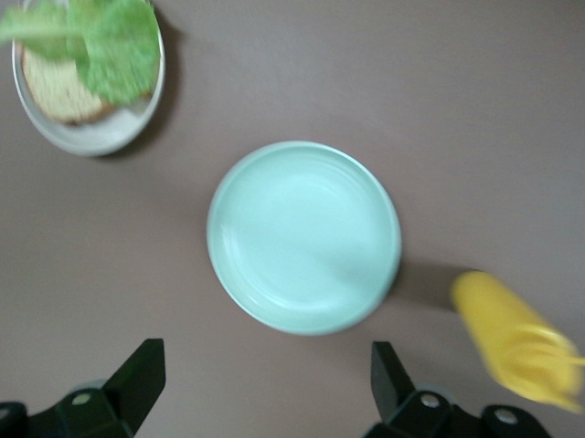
How far from the camera would you say pixel column 443, row 257 is? Measure in cm. Answer in JSON. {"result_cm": 35.8}
Check whether pixel column 27, row 113 lies at a greater depth than pixel column 461, row 203. Answer in JSON. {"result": true}
Which object has the greater depth, pixel column 524, row 383 or pixel column 146, row 208? Answer in JSON. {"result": "pixel column 146, row 208"}
How far does the camera sit from pixel column 344, row 224? Measure in cm. Answer in JSON. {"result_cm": 37.1}
I'd like the distance from the camera to pixel column 493, row 54. Measure in cm. Answer in JSON. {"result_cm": 32.5}
